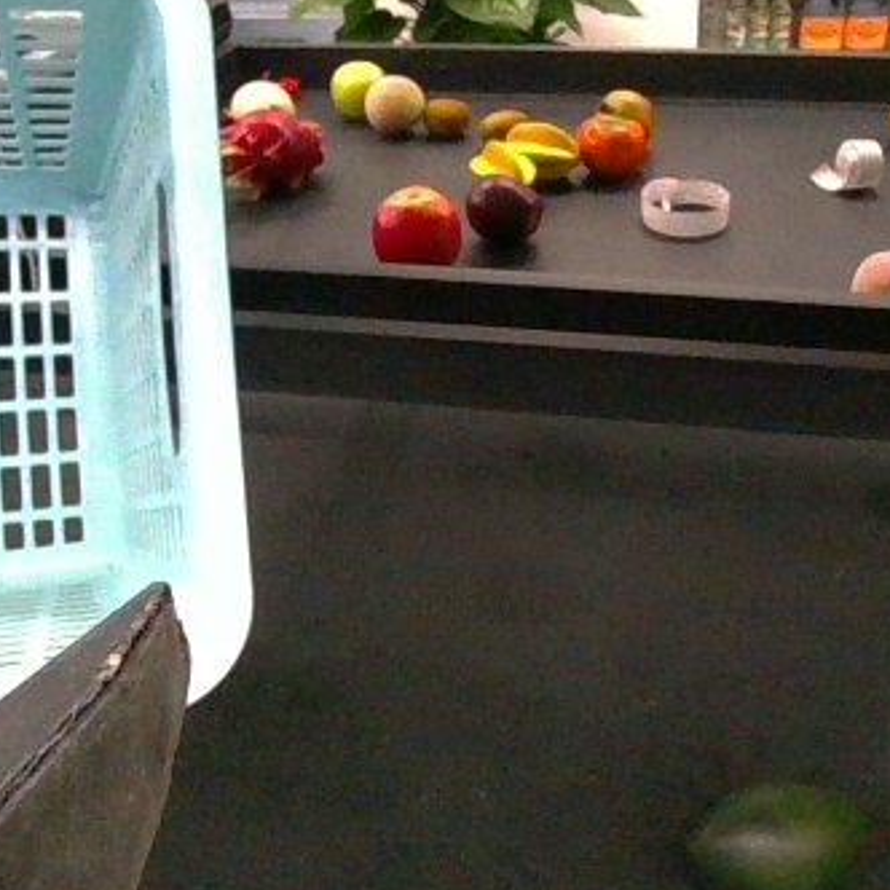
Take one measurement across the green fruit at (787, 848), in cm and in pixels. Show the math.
True size ≈ 7.9 cm
Opposite edges: (694, 833), (855, 860)
Size in the image = √((855 − 694)² + (860 − 833)²) = 163 px
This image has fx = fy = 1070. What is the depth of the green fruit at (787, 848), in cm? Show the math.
Depth = focal length × true size / size in the image = 1070 × 7.9 / 163 = 51.9 cm
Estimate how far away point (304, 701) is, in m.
0.648
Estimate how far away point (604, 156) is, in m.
1.271
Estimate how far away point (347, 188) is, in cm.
128.5
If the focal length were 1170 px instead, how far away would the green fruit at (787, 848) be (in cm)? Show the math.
Depth = focal length × true size / size in the image = 1170 × 7.9 / 163 = 56.7 cm
